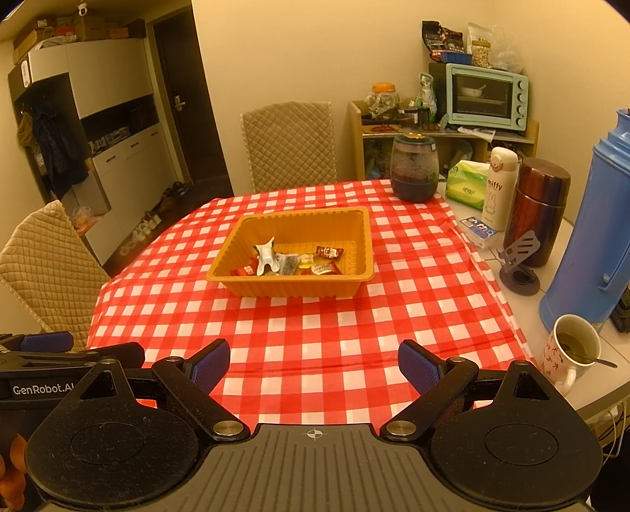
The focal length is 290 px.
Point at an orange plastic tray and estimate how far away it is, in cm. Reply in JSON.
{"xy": [298, 232], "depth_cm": 60.7}
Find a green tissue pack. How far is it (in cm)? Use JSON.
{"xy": [467, 178], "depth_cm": 65.4}
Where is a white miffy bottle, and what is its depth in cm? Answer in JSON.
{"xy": [504, 160], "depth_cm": 47.8}
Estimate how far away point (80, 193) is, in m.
1.837
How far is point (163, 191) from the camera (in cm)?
282.8
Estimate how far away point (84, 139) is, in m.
1.606
